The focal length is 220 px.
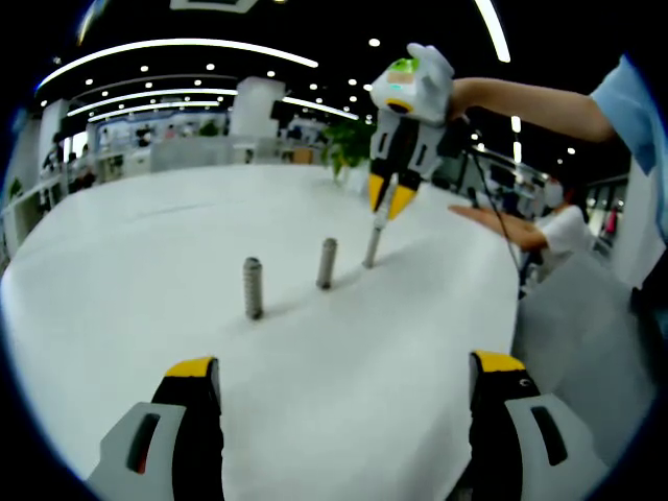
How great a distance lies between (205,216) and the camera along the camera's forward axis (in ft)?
1.162

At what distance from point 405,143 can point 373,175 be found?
0.058 metres

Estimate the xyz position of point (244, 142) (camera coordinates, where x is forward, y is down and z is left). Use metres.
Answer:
(2.488, -1.510, 1.278)

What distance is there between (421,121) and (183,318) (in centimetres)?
30.8

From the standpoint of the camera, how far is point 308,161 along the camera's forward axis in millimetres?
3803

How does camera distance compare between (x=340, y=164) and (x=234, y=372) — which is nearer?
(x=234, y=372)

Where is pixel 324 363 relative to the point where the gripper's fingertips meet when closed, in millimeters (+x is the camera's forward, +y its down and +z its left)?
(42, 25, 16)

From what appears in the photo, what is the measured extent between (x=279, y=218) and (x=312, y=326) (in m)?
0.264

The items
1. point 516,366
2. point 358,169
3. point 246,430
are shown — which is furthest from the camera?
point 358,169

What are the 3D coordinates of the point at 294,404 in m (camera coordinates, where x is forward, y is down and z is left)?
(0.122, 0.099, 0.031)

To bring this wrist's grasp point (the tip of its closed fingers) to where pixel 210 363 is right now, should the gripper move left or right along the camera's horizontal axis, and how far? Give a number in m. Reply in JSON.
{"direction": "left", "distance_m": 0.066}

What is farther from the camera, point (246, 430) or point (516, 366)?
point (246, 430)

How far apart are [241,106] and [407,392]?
5346 mm

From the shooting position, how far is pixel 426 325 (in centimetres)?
21.6

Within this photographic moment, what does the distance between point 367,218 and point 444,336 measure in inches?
13.47

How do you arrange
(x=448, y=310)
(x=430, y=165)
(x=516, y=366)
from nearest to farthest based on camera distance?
(x=516, y=366), (x=430, y=165), (x=448, y=310)

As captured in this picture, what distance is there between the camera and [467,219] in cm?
78.5

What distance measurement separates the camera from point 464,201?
1.293m

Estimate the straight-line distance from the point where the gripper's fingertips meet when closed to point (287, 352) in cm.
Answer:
6.6

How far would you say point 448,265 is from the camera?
35.8 centimetres

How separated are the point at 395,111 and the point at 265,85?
5356 millimetres

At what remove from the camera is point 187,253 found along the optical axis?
9.63 inches

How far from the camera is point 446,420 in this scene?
119 millimetres

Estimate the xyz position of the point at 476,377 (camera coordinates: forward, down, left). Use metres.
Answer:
(0.077, 0.056, -0.062)

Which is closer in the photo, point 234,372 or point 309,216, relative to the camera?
point 234,372

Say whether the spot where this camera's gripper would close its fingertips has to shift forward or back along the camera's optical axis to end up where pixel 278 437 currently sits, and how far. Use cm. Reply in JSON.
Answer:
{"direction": "back", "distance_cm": 1.8}

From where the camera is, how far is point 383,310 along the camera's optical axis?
8.97 inches
